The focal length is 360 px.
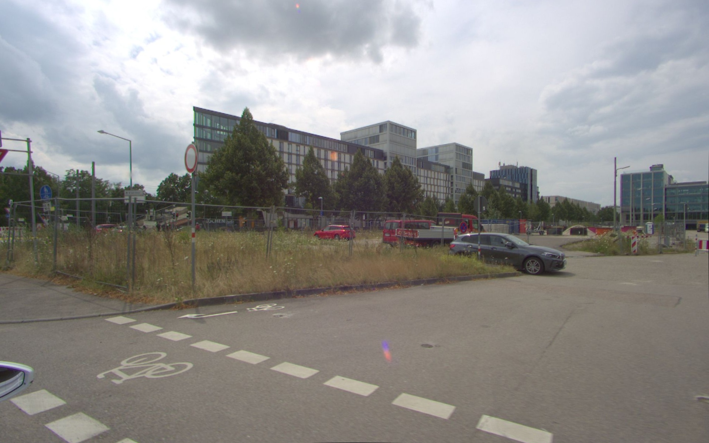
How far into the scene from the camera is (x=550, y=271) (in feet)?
41.6

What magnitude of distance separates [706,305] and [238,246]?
1276cm

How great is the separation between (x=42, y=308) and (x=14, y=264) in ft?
20.7

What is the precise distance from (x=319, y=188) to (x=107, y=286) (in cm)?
4252

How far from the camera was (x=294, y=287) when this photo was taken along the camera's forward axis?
8.10m

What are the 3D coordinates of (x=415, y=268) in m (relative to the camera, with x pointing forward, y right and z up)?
(10.66, 1.78, -1.13)

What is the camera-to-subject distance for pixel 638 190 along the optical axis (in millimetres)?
62828

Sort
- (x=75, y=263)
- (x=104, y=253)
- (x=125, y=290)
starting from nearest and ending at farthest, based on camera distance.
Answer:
1. (x=125, y=290)
2. (x=104, y=253)
3. (x=75, y=263)

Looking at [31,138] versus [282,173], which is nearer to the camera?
[31,138]

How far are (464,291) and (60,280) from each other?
9.74m

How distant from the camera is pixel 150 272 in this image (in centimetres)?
792

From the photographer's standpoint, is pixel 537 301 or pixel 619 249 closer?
pixel 537 301

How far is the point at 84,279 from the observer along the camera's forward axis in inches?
308

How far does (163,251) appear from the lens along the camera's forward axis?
940cm

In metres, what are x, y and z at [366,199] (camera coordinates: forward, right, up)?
(54.42, 1.68, 4.20)

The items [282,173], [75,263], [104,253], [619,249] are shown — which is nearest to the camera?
[104,253]

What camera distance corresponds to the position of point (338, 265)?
31.7 ft

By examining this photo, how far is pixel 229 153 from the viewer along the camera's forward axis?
40317mm

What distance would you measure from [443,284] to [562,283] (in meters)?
3.93

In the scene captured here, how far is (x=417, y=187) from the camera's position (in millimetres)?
63839

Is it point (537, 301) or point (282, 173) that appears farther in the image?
point (282, 173)

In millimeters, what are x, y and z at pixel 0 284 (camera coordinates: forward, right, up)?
(8115, -7933, -1214)

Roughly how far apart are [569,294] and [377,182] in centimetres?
4983
